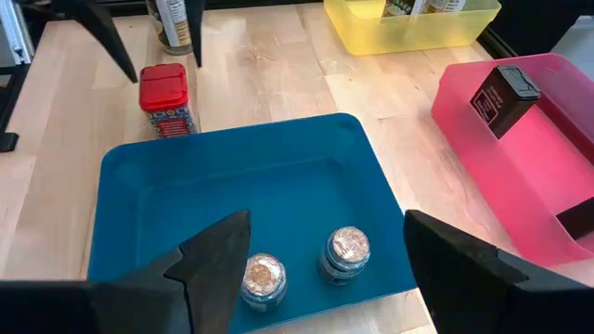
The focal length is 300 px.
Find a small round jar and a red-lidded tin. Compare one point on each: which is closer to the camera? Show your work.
Small round jar: pixel (345, 254), depth ≈ 24.4 cm
Red-lidded tin: pixel (163, 84), depth ≈ 31.3 cm
Depths: 24.4 < 31.3
Closer: small round jar
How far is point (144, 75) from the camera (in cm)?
31.8
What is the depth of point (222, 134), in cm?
30.4
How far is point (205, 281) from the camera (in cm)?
6.6
